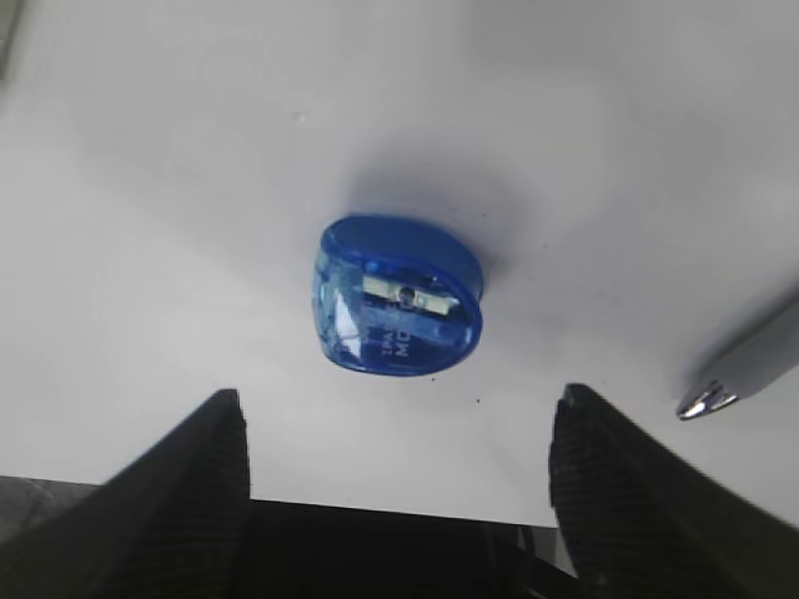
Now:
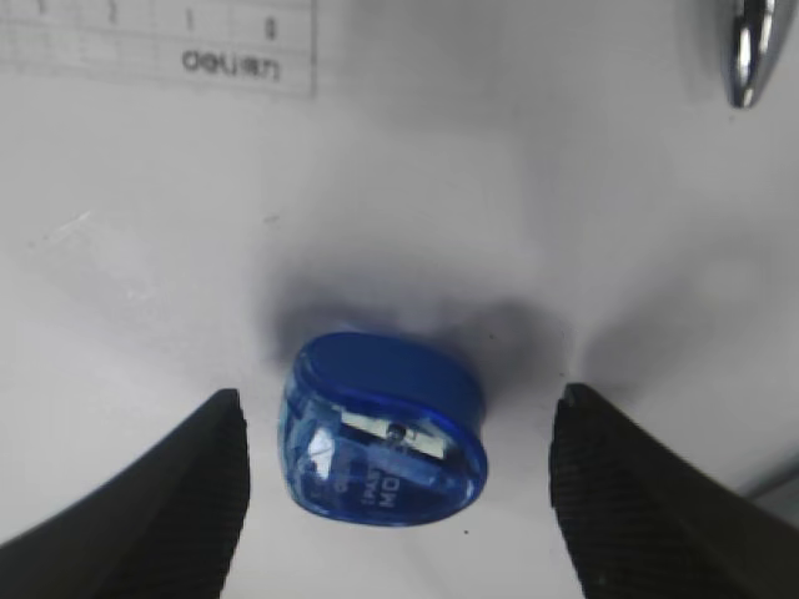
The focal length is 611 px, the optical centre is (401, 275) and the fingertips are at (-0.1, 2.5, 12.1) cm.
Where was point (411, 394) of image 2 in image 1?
[419, 257]
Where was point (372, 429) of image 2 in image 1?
[387, 293]
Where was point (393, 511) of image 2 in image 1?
[407, 361]
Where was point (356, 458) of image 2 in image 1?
[375, 316]
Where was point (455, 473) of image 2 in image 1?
[456, 325]
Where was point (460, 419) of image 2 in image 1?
[460, 281]
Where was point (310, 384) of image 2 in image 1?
[335, 253]
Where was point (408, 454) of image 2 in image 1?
[418, 313]
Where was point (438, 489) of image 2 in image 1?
[443, 341]
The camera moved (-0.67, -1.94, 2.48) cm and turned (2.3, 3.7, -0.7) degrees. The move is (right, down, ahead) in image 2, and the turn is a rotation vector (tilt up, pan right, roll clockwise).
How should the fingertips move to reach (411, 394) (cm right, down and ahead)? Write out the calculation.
In image 1: (419, 257)
Lens distortion: small
Without the rotation = (419, 257) rotated by (-2.3, -3.7, 0.7) degrees = (380, 282)
Shift in y = 282 − 394 = -112 px
Pixels from centre = 282 − 275 = 7 px
Depth = (focal length × move down − pixels from centre × move ahead) ÷ shift = (611 × (-1.94) − 7 × 2.48) ÷ (-112) = (-1185.34 − 17.36) ÷ (-112) = -1202.7 ÷ (-112) = 10.7 cm
Right of the camera = (x − centre x) × depth ÷ focal length = (411 − 401) × 10.7 ÷ 611 = 0.2 cm
Down from the camera = (y − centre y) × depth ÷ focal length = (394 − 275) × 10.7 ÷ 611 = 2.1 cm
Offset = (right, down, depth) − fingertips = (0.2, 2.1, 10.7) − (-0.1, 2.5, 12.1) = (0.3, -0.4, -1.4) cm
If I closed now, would that point be between the fingertips? yes
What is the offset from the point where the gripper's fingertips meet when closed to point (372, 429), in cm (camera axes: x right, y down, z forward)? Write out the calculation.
In image 1: (387, 293)
Lens distortion: small
Without the rotation = (387, 293) rotated by (-2.3, -3.7, 0.7) degrees = (347, 317)
Shift in y = 317 − 429 = -112 px
Pixels from centre = 317 − 275 = 42 px
Depth = (focal length × move down − pixels from centre × move ahead) ÷ shift = (611 × (-1.94) − 42 × 2.48) ÷ (-112) = (-1185.34 − 104.16) ÷ (-112) = -1289.5 ÷ (-112) = 11.5 cm
Right of the camera = (x − centre x) × depth ÷ focal length = (372 − 401) × 11.5 ÷ 611 = -0.5 cm
Down from the camera = (y − centre y) × depth ÷ focal length = (429 − 275) × 11.5 ÷ 611 = 2.9 cm
Offset = (right, down, depth) − fingertips = (-0.5, 2.9, 11.5) − (-0.1, 2.5, 12.1) = (-0.4, 0.4, -0.6) cm
If I closed now, would that point be between the fingertips? yes
